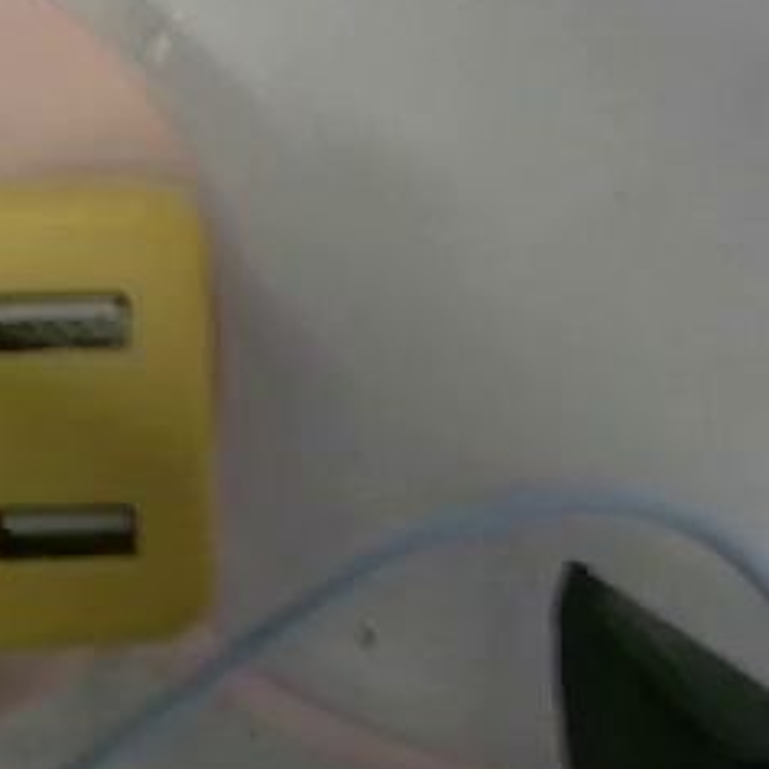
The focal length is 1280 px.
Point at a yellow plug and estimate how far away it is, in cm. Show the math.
Location: (60, 303)
Edges: (50, 179), (74, 642)
Size in pixels = √((74 − 50)² + (642 − 179)²) = 464 px
True size ≈ 4.0 cm
Distance from the camera = focal length × true size ÷ size in pixels = 1280 × 4.0 ÷ 464 = 11.0 cm
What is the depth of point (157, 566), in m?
0.11
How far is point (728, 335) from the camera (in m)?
0.19
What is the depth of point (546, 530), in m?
0.20
